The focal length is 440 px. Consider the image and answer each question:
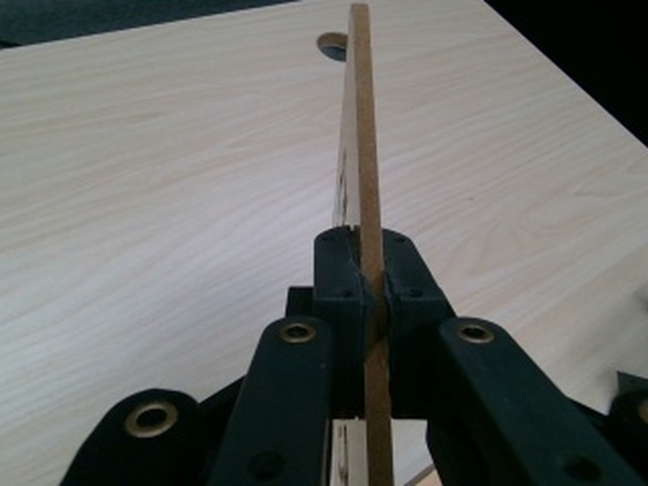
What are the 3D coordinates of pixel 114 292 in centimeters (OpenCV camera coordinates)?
(-13.5, 3.2, 28.1)

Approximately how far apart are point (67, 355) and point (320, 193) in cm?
20.9

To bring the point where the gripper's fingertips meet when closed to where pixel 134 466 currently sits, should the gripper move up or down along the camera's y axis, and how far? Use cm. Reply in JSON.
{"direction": "down", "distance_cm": 2.0}

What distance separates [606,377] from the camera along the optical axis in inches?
12.98

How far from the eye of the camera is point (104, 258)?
0.291 m

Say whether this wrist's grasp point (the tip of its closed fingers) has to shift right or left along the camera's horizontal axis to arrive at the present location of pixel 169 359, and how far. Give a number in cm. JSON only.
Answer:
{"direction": "left", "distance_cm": 10.5}

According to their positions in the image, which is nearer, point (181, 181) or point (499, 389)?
point (499, 389)

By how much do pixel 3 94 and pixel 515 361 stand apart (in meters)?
0.418

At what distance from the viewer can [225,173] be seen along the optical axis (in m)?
0.348

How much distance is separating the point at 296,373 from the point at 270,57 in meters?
0.422

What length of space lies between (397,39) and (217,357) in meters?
0.403

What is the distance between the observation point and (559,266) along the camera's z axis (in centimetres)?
37.8

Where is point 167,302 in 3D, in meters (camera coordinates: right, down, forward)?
(-0.102, 0.039, 0.285)

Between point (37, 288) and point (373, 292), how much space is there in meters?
0.266

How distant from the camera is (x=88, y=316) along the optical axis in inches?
10.63

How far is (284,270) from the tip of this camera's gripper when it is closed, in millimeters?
206

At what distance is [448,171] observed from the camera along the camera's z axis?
404 millimetres

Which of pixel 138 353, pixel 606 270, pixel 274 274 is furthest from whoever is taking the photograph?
pixel 606 270

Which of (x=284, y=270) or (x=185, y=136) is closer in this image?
(x=284, y=270)

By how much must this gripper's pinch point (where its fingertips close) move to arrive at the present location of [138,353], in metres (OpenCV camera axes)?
(-0.123, 0.061, 0.153)

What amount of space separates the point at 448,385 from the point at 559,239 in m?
0.377

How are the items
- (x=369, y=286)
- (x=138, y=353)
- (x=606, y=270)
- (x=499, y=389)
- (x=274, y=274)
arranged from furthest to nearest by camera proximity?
(x=606, y=270), (x=274, y=274), (x=138, y=353), (x=369, y=286), (x=499, y=389)

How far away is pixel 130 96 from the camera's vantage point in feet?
1.207

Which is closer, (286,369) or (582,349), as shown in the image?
(286,369)

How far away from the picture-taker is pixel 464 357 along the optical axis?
6.8cm

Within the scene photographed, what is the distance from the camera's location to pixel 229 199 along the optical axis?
1.101ft

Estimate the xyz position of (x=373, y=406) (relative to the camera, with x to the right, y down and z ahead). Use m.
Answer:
(0.009, 0.028, 0.076)
